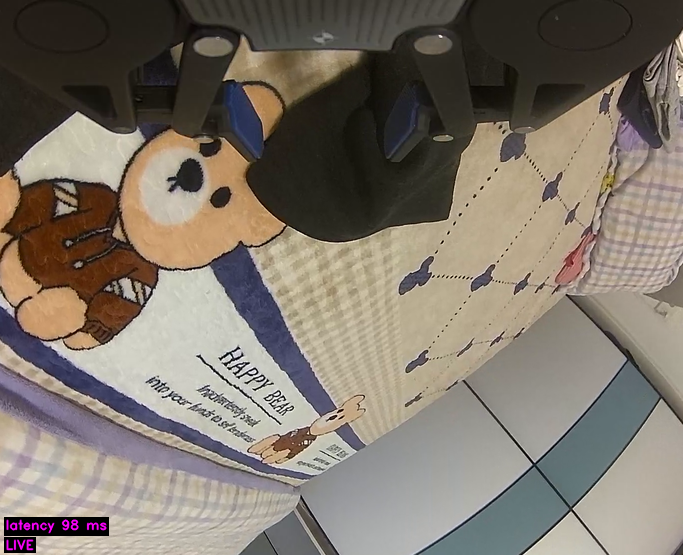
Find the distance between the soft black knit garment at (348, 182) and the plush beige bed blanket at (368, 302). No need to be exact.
Between the soft black knit garment at (348, 182) and the plush beige bed blanket at (368, 302), the distance is 23 centimetres.
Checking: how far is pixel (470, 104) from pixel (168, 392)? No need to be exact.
Straight-line distance, pixel (470, 104) to pixel (168, 392): 38 centimetres.
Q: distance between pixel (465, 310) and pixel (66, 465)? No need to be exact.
The vector from pixel (465, 310) to pixel (66, 465) has a length of 67 centimetres.
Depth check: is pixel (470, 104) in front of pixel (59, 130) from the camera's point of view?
Yes
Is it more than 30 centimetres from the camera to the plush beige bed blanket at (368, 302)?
Yes
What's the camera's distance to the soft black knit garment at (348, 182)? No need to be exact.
The soft black knit garment at (348, 182) is at a depth of 23 centimetres.
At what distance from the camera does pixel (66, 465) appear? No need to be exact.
Along the camera's viewing axis, pixel (66, 465) is 25 centimetres out.
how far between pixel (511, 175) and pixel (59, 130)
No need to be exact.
Taking depth into account, pixel (511, 175) and pixel (59, 130) are 49 centimetres apart.
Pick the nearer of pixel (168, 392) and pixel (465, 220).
Weighing pixel (168, 392) against pixel (465, 220) for camera distance, the nearer is pixel (168, 392).
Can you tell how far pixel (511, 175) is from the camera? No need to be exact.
Relative to the camera, pixel (511, 175) sits at a depth of 45 centimetres.
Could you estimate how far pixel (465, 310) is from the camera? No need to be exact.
The camera is separated from pixel (465, 310) by 68 centimetres.
